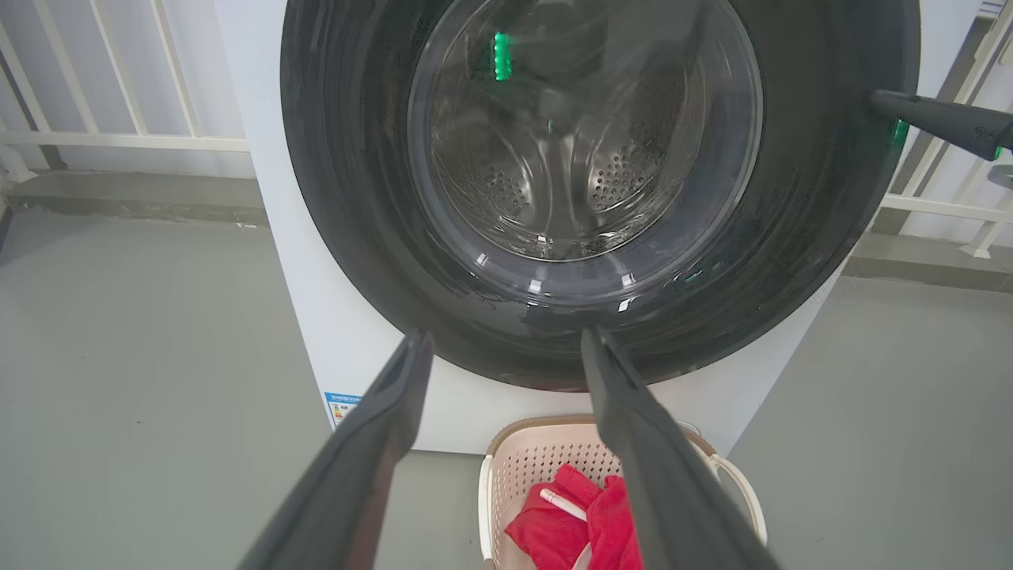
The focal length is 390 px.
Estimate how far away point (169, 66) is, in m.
0.908
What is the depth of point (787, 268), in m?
0.334
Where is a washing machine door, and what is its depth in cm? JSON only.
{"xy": [798, 237], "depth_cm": 32.1}
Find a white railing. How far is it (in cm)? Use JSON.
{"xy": [122, 140], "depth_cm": 100.9}
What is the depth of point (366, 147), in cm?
31.7
